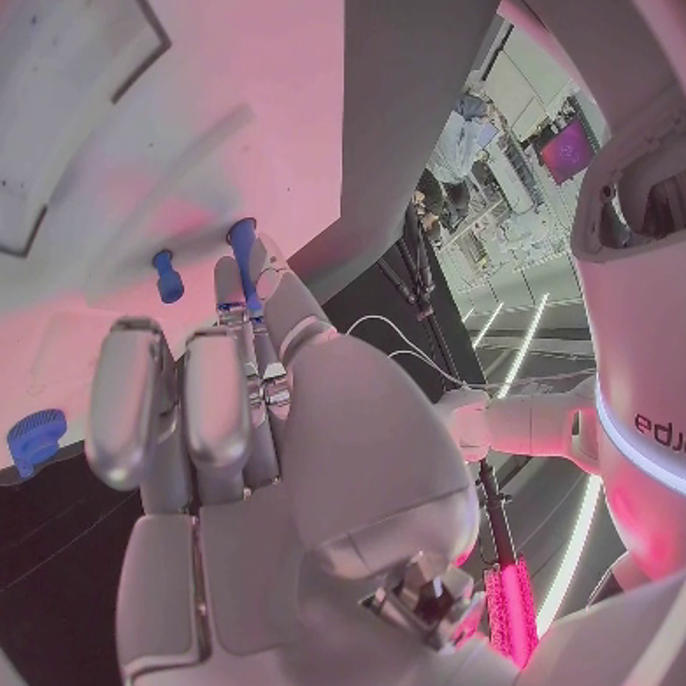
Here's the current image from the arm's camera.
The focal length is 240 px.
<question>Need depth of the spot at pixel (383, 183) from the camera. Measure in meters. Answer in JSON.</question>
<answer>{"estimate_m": 0.247}</answer>
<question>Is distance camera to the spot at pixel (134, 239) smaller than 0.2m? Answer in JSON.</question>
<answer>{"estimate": true}</answer>
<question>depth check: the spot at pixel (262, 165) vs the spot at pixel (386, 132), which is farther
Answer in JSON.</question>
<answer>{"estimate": "spot at pixel (386, 132)"}</answer>
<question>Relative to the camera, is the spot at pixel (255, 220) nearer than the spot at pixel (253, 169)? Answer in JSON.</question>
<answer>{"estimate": false}</answer>
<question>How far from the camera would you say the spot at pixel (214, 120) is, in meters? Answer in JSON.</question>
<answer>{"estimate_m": 0.068}</answer>
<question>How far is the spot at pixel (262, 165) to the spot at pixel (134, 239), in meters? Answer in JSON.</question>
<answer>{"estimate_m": 0.072}</answer>
